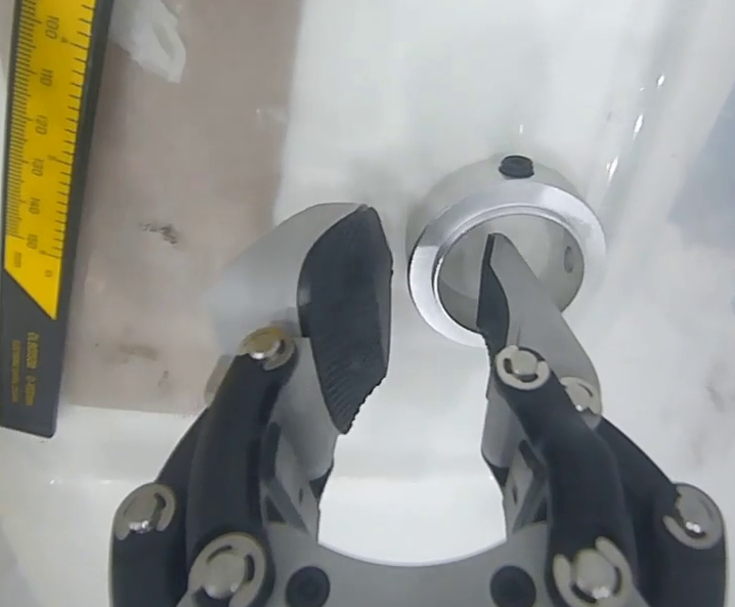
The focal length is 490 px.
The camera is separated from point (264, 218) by 12.1 cm.
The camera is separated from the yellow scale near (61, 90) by 9.5 cm.
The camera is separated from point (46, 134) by 10.0 cm.
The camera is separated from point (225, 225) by 12.1 cm.
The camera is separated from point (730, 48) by 9.4 cm.
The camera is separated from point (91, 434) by 16.8 cm.
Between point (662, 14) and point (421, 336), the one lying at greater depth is point (421, 336).
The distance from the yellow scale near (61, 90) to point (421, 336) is 10.4 cm.
